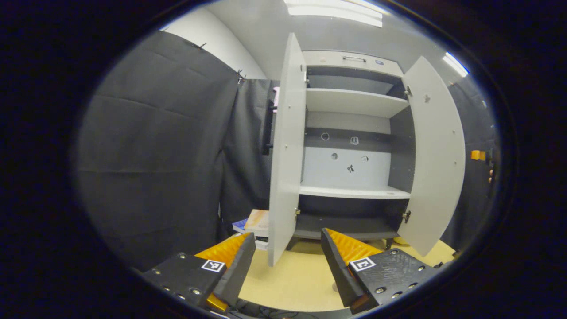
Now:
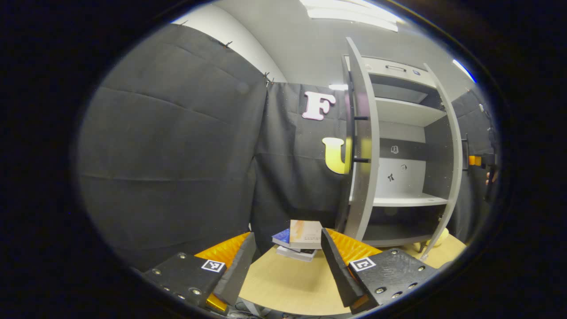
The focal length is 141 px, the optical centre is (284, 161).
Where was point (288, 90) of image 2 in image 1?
[258, 86]
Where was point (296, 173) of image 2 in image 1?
[259, 164]
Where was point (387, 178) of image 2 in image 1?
[347, 169]
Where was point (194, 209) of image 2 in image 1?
[167, 197]
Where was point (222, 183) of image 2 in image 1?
[192, 174]
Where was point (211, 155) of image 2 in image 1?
[181, 149]
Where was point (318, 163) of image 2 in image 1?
hidden
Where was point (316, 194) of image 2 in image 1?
hidden
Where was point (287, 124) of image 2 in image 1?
[253, 118]
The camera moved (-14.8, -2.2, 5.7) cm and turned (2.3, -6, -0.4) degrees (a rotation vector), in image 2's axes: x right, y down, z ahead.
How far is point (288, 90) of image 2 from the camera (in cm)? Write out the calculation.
In image 1: (258, 86)
Lens distortion: too large to triangulate
Depth: about 104.9 cm
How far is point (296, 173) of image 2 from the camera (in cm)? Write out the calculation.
In image 1: (259, 164)
Lens distortion: small
Without the rotation = (259, 164) rotated by (-2.3, 6, 0.4) degrees = (274, 169)
Disparity in x = 274 - 296 = -22 px
Pixels from centre = 274 - 284 = -10 px
Depth = (focal length * move right - pixels from centre * move ahead) / disparity = (141 * (-14.8) - (-10) * 5.7) / (-22) = (-2086.8 - (-57)) / (-22) = -2029.8 / (-22) = 92.3 cm
